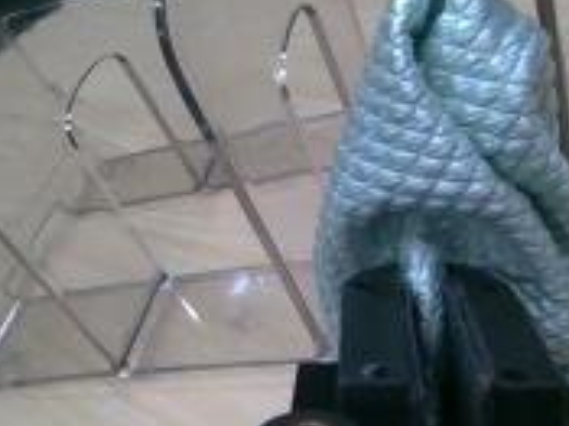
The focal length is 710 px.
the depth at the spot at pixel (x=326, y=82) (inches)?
Around 14.3 in.
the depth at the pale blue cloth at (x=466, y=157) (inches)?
Around 3.6 in.
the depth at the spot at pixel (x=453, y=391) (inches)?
Around 3.3 in.
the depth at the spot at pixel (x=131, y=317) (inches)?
Around 11.3 in.
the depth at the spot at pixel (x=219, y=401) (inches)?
Around 9.3 in.
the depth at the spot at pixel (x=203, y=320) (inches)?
Around 10.6 in.
